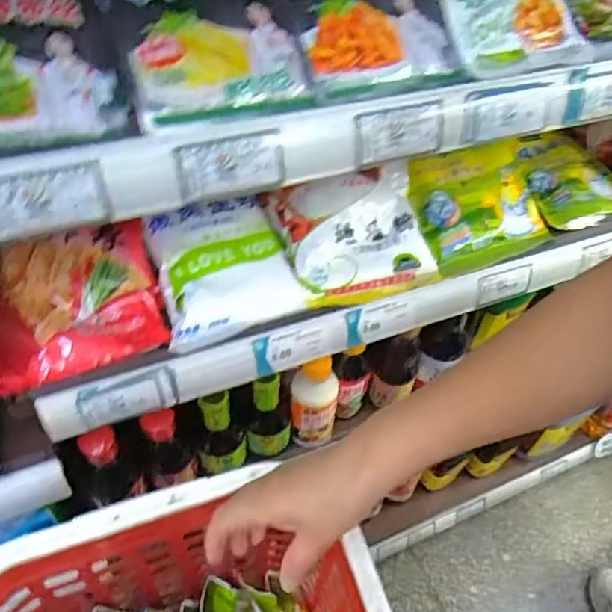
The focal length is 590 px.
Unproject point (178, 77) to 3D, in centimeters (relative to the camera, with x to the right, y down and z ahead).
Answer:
(-7.1, -13.0, 34.6)

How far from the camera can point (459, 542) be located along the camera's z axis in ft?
3.757

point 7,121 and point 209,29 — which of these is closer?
point 7,121

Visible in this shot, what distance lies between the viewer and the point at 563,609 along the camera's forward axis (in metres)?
1.084

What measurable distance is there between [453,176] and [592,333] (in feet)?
0.952

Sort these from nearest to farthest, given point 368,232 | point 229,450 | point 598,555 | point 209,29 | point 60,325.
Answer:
point 209,29 → point 60,325 → point 368,232 → point 229,450 → point 598,555

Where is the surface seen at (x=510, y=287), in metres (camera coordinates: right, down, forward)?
(0.208, -0.018, 0.586)

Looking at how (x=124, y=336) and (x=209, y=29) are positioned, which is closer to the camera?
(x=209, y=29)

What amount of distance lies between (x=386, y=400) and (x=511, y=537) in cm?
62.3

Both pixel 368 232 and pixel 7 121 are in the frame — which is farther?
pixel 368 232

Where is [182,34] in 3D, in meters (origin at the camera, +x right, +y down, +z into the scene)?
(-0.071, -0.159, 0.357)

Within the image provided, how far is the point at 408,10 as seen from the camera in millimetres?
399

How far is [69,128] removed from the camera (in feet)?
1.079

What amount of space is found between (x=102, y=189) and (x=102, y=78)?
0.209ft

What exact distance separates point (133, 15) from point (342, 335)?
0.297 m

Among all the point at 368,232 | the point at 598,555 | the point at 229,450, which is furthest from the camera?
the point at 598,555

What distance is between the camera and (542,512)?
1194mm

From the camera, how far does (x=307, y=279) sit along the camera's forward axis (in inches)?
20.73

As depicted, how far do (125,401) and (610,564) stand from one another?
3.624 feet

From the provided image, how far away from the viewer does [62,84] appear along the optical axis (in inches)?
13.23

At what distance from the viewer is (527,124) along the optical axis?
0.424 metres

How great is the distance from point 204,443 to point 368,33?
46.0 cm

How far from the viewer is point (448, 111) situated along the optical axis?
1.309ft
